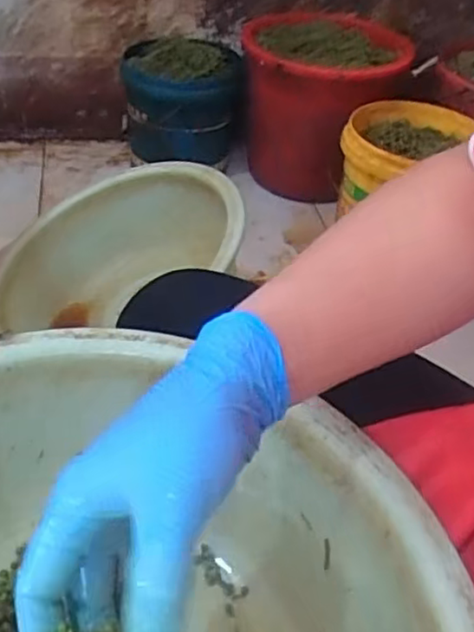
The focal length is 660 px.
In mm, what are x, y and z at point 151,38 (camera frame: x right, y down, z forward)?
(-193, -626, 1426)

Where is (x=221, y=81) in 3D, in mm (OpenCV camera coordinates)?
(-32, -482, 1314)

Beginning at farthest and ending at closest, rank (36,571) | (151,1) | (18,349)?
(151,1)
(18,349)
(36,571)

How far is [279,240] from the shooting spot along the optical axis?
133.3 cm

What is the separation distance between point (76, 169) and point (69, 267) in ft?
1.70

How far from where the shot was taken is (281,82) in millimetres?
1185

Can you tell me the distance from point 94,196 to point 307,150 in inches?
20.04

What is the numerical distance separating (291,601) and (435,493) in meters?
0.12

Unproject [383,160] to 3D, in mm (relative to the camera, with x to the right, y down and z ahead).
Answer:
(252, -269, 1125)

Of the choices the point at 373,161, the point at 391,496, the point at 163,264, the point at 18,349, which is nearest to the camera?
the point at 391,496

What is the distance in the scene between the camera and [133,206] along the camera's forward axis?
0.98m

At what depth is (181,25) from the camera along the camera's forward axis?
1.44 metres

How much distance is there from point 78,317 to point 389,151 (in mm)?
610

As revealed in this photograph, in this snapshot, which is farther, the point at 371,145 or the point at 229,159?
the point at 229,159

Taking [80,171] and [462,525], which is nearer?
[462,525]

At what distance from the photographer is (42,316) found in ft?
3.37

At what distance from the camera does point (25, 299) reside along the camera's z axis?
39.83 inches

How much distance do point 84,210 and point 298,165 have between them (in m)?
0.53

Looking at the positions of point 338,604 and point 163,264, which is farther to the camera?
point 163,264

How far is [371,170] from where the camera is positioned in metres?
1.12

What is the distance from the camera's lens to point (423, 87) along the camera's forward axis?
124.0cm

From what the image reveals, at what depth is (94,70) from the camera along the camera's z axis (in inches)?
58.12

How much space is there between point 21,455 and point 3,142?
125.9 cm
